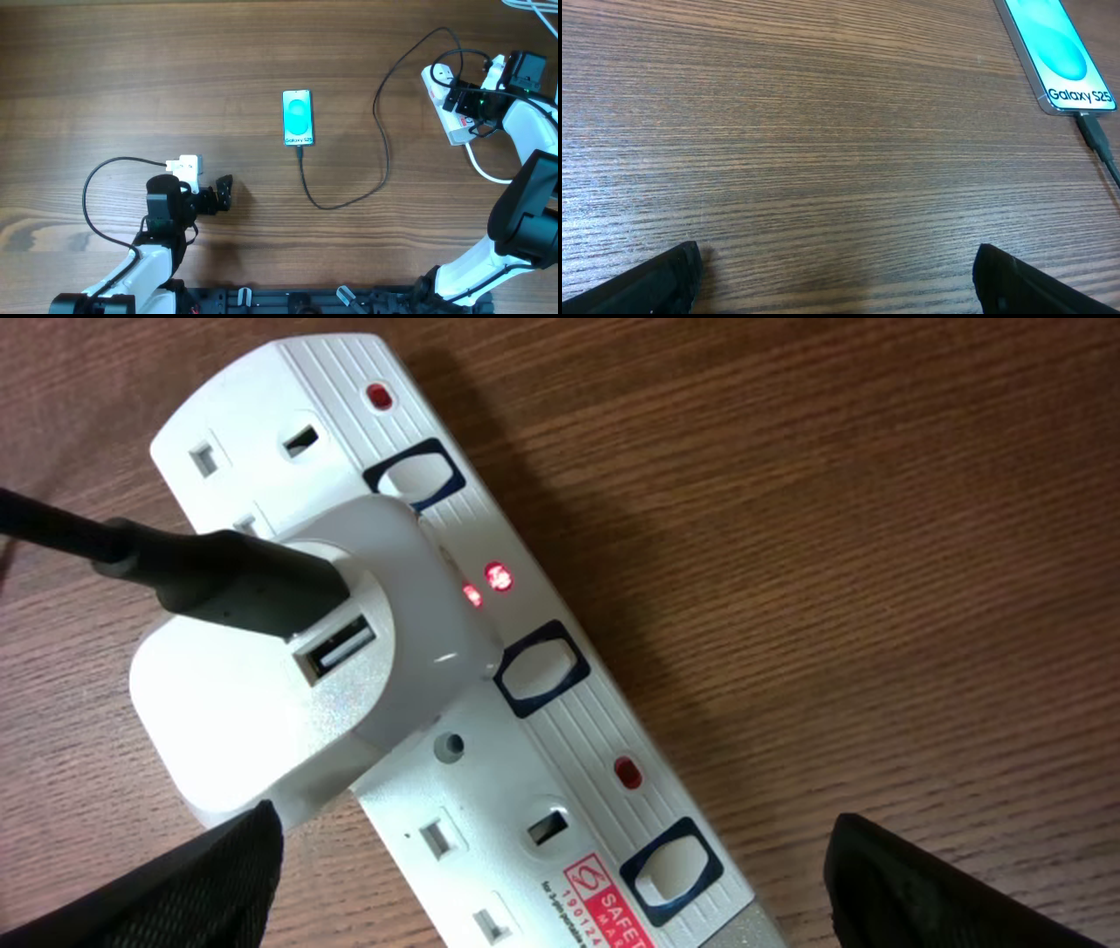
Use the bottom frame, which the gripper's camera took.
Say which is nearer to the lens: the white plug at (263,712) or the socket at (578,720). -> The white plug
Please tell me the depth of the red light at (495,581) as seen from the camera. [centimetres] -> About 13.4 centimetres
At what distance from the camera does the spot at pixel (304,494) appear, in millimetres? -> About 136 millimetres
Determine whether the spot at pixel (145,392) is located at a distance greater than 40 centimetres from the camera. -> No
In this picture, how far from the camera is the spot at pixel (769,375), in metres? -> About 0.149 metres
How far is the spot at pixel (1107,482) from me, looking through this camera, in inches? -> About 5.4 inches
